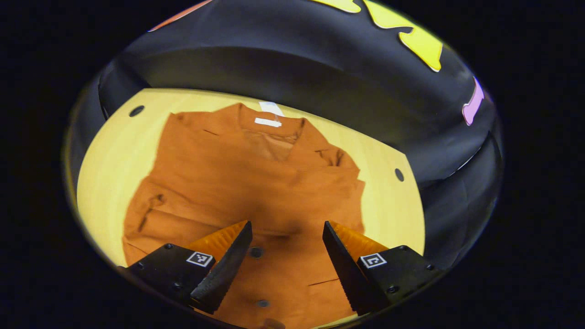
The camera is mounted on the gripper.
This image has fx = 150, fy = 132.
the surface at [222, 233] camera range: 10.9 centimeters
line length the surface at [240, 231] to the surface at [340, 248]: 9.0 centimeters
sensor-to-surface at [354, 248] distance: 8.7 centimeters
